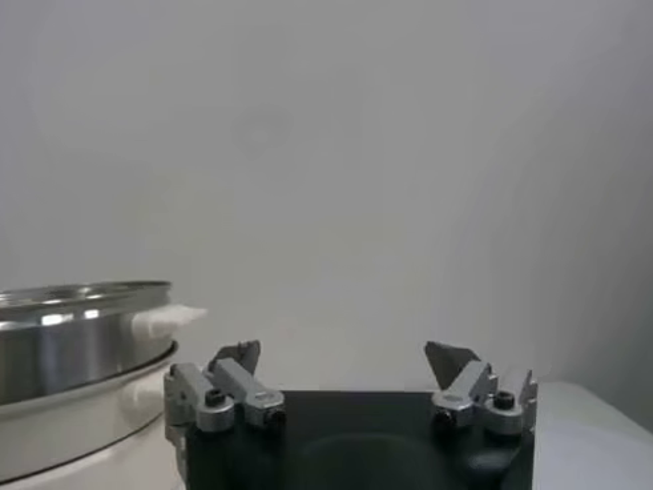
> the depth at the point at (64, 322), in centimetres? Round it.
34
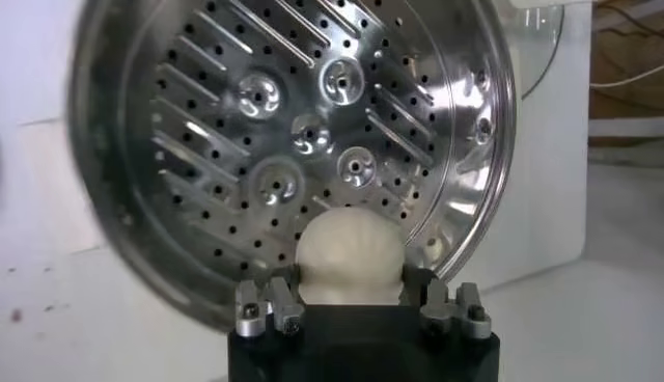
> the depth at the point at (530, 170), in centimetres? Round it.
58
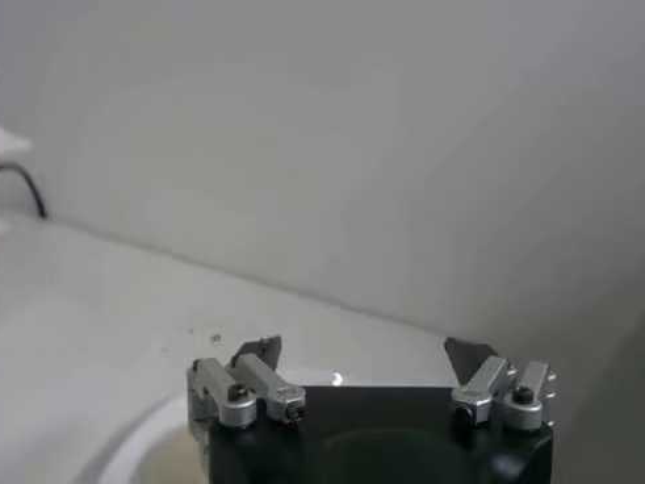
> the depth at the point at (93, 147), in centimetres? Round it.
58
